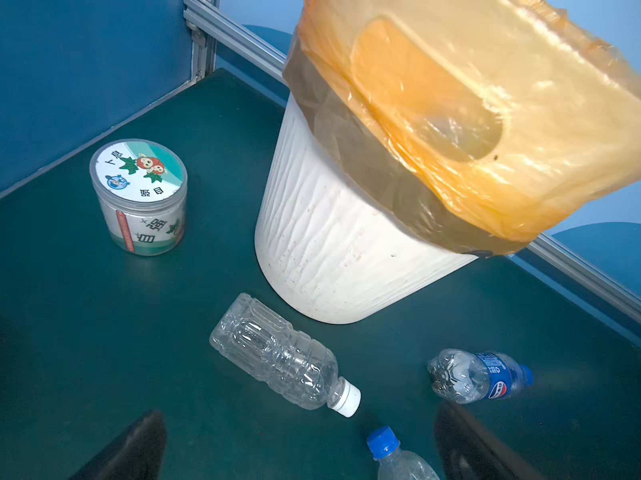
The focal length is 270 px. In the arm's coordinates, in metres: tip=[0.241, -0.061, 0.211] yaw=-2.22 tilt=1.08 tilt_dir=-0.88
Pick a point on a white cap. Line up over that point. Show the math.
White cap: at (347, 399)
Spot straight below the gripper: (212, 429)
Gap right in the image ≈ 0.121 m
Gap up in the image ≈ 0.024 m
Image right, in the arm's axes = (cos(yaw), sin(yaw)) = (cos(-2.22), sin(-2.22)) = (-0.605, -0.797)
Image up, in the arm's axes = (-sin(yaw), cos(yaw)) = (0.797, -0.605)
Move = gap right · image right + gap up · image up = 0.121 · (-0.605, -0.797) + 0.024 · (0.797, -0.605) = (-0.054, -0.111) m
Goal = tip + move = (0.241, -0.061) + (-0.054, -0.111) = (0.187, -0.172) m
Distance to move = √((-0.054)² + (-0.111)²) = 0.123 m
Already lined up (within 0.02 m)? 0.123 ≥ 0.02, so no
